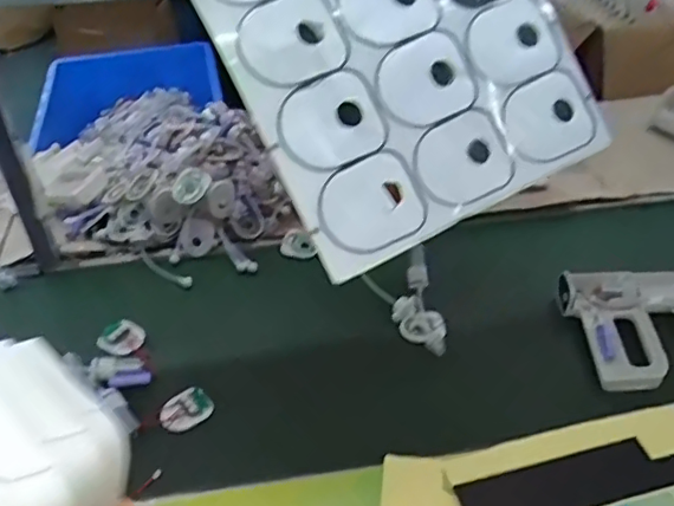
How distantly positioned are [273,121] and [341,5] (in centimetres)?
7.5

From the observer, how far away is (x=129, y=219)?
106.5cm

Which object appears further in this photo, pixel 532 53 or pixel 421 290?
pixel 421 290

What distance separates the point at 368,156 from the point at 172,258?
0.76m

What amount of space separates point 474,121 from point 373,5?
83 mm

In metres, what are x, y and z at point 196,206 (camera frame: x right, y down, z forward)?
(-0.222, -0.074, 1.048)

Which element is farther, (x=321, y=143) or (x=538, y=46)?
(x=538, y=46)

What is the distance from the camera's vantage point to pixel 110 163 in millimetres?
1175

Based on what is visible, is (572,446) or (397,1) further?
(572,446)

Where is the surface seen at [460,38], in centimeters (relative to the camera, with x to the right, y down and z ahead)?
(6.8, -11.8, 36.3)

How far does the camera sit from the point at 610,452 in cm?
72.5

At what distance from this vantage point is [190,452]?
0.79 meters

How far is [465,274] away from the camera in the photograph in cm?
92.2

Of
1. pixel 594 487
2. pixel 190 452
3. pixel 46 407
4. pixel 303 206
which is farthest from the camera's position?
pixel 190 452

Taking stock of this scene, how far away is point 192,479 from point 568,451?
1.412 ft

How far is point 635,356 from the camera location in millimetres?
847

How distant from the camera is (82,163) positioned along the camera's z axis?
1.21 meters

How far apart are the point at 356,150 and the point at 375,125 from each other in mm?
17

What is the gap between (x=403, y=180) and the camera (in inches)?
13.56

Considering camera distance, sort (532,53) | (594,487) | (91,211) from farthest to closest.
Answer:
1. (91,211)
2. (594,487)
3. (532,53)

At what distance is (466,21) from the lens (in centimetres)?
36.2

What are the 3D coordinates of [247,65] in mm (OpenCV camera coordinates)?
(-45, -94, 331)

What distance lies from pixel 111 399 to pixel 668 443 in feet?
2.12
